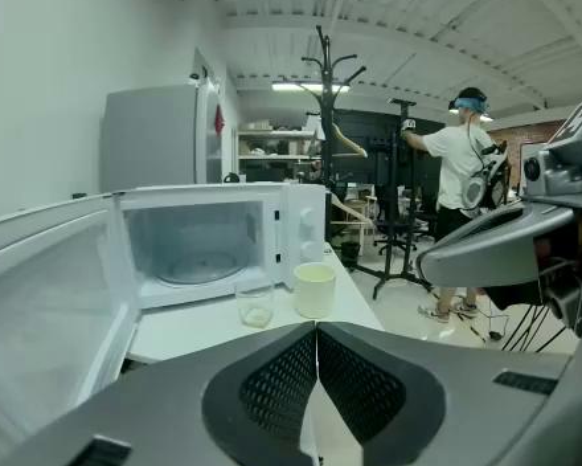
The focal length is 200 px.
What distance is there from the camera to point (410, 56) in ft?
6.331

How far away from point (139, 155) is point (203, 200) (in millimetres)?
752

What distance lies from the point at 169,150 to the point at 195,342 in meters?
0.848

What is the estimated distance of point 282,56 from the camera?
7.793ft

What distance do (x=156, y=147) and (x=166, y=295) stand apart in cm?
76.1

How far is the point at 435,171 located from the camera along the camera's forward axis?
158.1cm

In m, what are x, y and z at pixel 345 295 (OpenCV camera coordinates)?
(0.129, 0.153, 0.457)

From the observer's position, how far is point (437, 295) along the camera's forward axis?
1.620 m

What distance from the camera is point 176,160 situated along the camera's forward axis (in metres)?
0.840

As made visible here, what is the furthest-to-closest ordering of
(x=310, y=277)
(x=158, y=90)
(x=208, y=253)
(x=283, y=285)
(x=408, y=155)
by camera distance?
(x=408, y=155) → (x=158, y=90) → (x=208, y=253) → (x=283, y=285) → (x=310, y=277)

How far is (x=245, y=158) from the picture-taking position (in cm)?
342.1

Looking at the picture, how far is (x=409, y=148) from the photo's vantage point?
1.510m

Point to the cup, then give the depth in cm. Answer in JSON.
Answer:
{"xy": [315, 287], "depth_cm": 36.4}

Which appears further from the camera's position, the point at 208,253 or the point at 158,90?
the point at 158,90

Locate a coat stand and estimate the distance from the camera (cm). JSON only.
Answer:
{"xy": [331, 111], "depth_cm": 79.2}

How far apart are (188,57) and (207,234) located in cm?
155.1

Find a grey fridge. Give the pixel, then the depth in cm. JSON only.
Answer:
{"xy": [158, 135], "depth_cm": 79.3}

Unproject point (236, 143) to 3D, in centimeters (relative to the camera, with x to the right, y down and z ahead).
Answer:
(-98.1, -153.4, 326.6)

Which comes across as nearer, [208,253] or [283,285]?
[283,285]

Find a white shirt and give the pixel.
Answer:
(462, 158)

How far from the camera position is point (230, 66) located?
8.543ft
